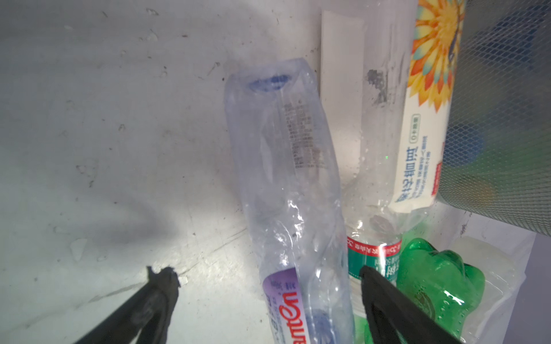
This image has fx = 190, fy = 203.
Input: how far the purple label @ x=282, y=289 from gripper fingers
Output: 11 millimeters
